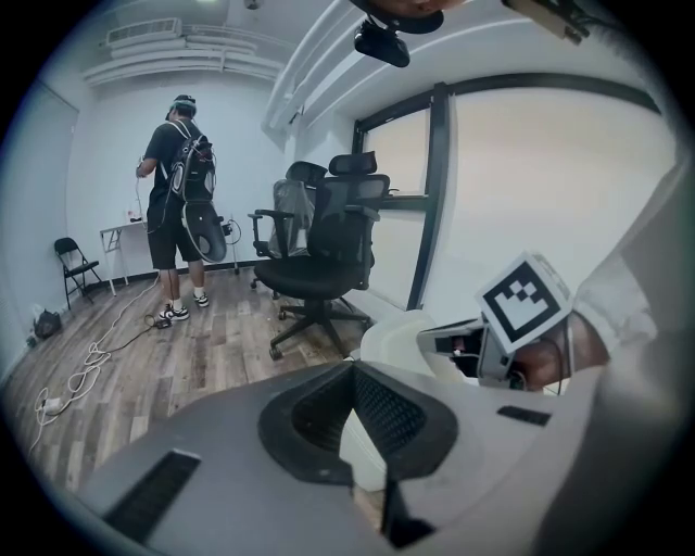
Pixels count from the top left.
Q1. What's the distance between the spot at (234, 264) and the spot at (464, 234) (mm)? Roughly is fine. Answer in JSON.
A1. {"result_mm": 2674}

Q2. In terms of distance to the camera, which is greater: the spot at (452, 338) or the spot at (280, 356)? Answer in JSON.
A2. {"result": "spot at (280, 356)"}

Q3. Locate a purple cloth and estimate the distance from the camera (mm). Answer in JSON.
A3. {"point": null, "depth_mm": null}

